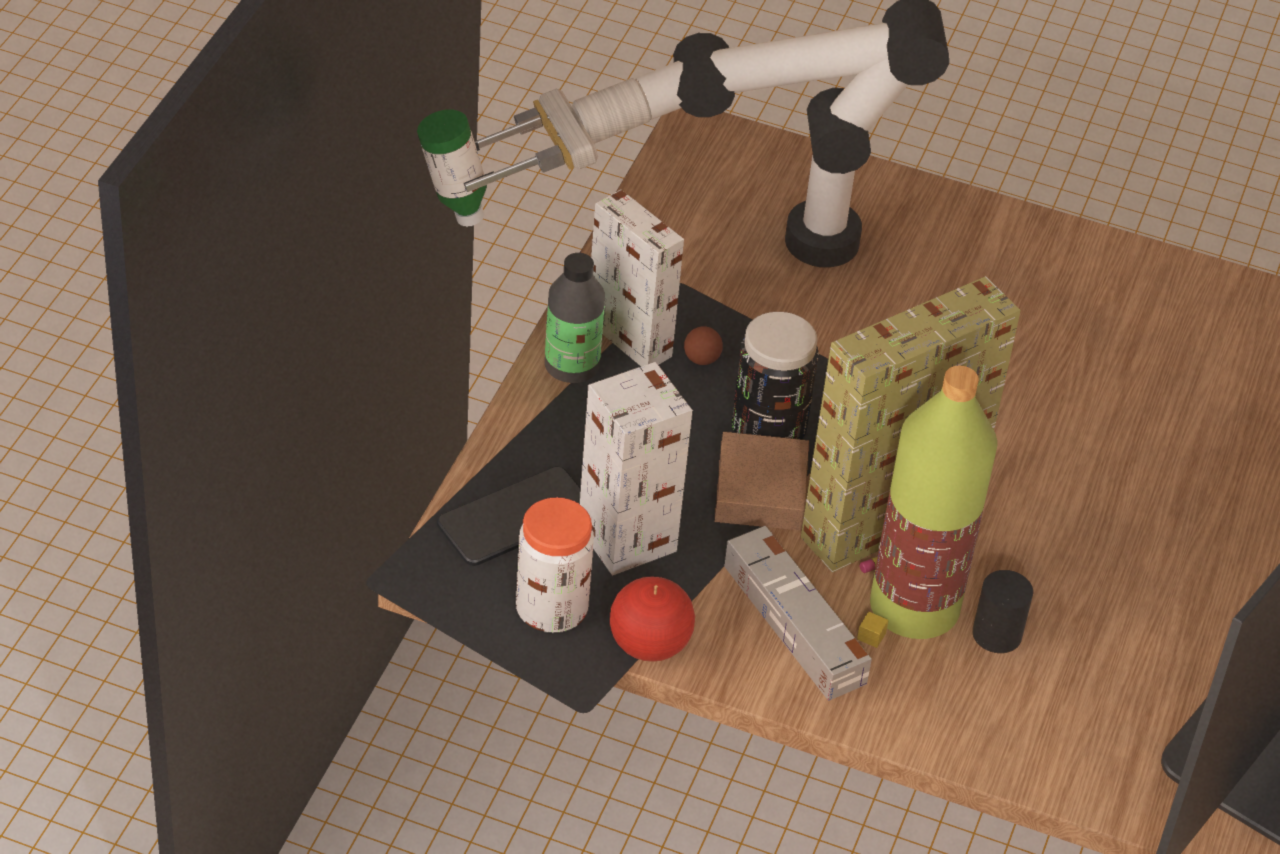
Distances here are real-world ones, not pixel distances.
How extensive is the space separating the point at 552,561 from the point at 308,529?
714 mm

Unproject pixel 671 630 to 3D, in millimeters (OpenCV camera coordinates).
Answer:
(29, 188, 2712)

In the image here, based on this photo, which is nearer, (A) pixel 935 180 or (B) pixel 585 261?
(B) pixel 585 261

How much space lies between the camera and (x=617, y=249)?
295.9cm

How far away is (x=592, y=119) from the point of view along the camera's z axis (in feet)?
10.073

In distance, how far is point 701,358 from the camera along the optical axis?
3.014m

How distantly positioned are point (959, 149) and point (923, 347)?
6.597 ft

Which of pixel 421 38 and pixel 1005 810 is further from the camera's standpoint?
pixel 421 38

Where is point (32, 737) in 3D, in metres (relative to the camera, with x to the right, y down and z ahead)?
(-0.774, 0.396, 3.732)

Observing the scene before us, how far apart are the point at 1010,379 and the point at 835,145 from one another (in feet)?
0.999

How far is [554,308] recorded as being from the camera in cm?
294.4

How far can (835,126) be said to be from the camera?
302.1 centimetres

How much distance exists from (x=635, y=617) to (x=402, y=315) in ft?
2.744

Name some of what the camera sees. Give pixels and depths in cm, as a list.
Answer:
- bottle (574, 321): 294.3 cm
- box (637, 277): 295.5 cm

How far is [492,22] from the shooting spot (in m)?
4.794

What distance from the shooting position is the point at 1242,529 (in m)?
2.926

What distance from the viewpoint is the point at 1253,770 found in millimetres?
2703
